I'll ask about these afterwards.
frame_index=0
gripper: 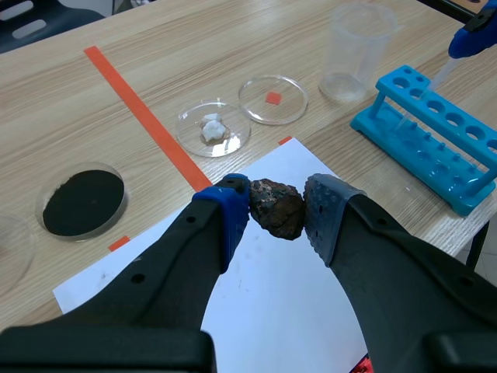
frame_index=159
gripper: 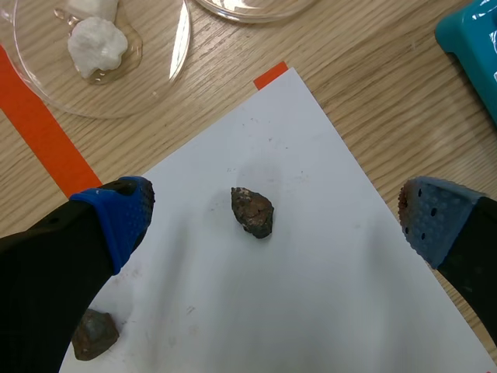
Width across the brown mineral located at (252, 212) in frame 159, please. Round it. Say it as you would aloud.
Two centimetres.
